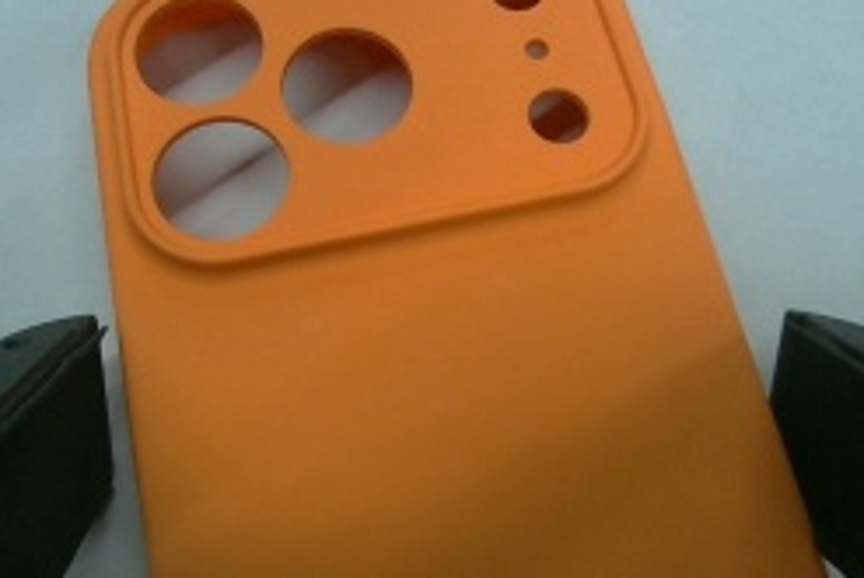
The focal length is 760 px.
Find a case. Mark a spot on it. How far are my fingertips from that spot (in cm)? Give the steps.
Where the fingertips would meet: pixel (422, 355), depth ≈ 11.4 cm
Case: pixel (438, 376), depth ≈ 9.1 cm
Forward = object depth - fingertip depth = 9.1 - 11.4 = -2.3 cm
Right of the fingertips ≈ 0.0 cm
Down from the fingertips ≈ 0.1 cm
Distance = √(forward² + right² + down²) = √((-2.3)² + 0.0² + 0.1²) = 2.3 cm
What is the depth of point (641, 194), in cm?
9.7
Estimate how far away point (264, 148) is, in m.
0.111
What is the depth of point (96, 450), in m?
0.084
